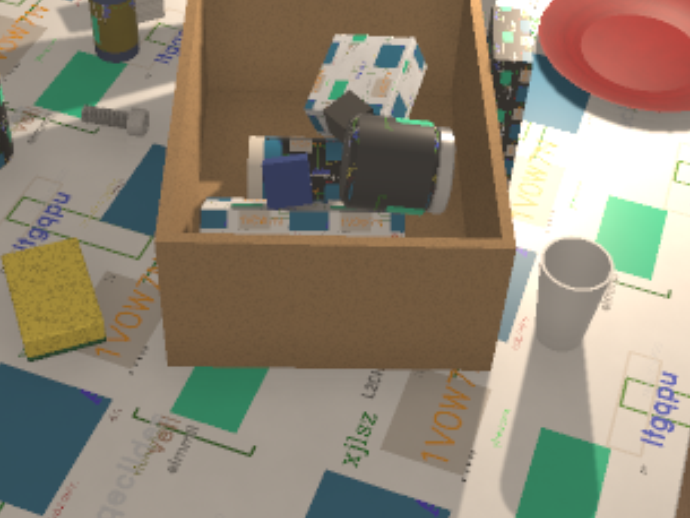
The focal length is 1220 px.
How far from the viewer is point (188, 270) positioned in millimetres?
1033

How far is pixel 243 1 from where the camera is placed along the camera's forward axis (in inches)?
51.10

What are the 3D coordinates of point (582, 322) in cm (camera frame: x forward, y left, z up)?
(112.4, -21.9, -5.8)

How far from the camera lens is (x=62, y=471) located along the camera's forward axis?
105.6cm

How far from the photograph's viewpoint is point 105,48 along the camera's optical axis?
1.403 meters

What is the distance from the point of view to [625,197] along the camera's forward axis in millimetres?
1304

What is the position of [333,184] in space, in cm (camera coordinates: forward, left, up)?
(122.9, 1.1, 7.5)

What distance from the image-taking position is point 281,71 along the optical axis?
1.371m

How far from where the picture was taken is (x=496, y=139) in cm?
110.6

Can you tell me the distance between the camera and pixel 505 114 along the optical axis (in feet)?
4.004

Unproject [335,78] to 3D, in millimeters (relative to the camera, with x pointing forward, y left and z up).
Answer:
(1242, 9, 185)

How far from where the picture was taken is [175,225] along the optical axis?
1063 mm
